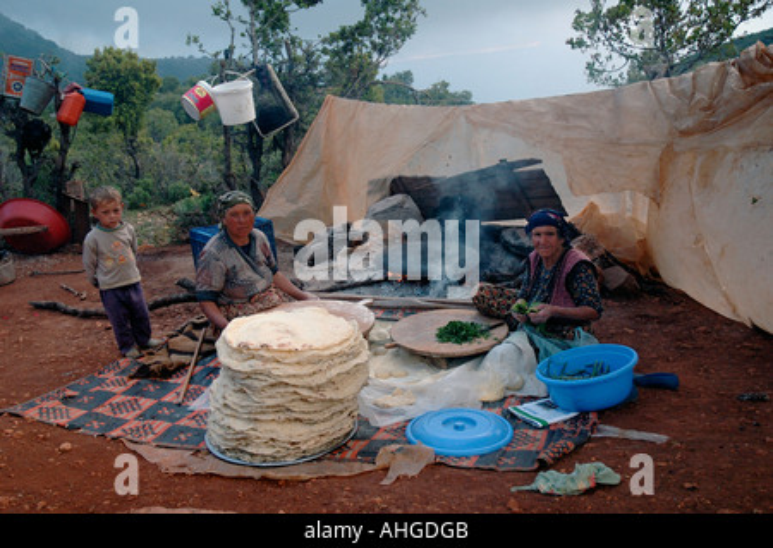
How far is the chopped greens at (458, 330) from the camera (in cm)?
361.7
